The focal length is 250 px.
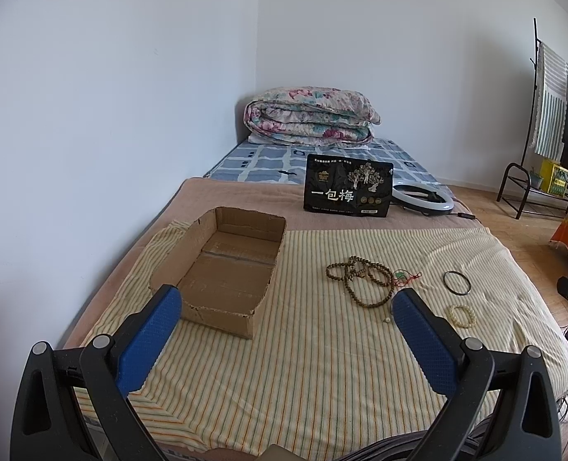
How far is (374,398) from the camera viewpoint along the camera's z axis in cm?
26.3

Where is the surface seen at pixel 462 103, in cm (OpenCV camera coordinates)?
(143.5, -98.8, 147.1)

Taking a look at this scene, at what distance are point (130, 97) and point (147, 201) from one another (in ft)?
0.88

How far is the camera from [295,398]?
0.27m

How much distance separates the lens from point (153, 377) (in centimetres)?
26.8

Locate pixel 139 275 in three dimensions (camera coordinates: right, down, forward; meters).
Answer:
(-0.277, 0.091, 0.428)

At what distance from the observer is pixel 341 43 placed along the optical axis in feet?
4.56

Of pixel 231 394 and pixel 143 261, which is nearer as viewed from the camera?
pixel 231 394

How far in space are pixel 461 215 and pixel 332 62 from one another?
1.40 metres

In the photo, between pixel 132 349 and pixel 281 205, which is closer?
pixel 132 349

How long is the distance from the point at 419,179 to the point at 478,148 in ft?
4.37

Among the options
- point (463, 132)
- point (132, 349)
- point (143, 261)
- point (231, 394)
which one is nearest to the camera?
point (132, 349)

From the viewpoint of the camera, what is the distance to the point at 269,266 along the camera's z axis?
1.552ft

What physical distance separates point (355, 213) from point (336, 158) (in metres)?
0.16

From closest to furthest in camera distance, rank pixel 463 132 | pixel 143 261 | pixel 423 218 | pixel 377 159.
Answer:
pixel 143 261
pixel 423 218
pixel 377 159
pixel 463 132

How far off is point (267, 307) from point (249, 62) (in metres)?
1.53

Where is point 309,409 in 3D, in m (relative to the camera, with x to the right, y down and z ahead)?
(0.031, 0.222, 0.256)

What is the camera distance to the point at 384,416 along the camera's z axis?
9.32 inches

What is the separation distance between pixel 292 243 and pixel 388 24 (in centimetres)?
179.7

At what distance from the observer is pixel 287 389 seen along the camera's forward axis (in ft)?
0.92

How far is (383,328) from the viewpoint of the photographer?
1.183ft

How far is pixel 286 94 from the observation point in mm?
1206

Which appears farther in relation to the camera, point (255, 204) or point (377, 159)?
point (377, 159)
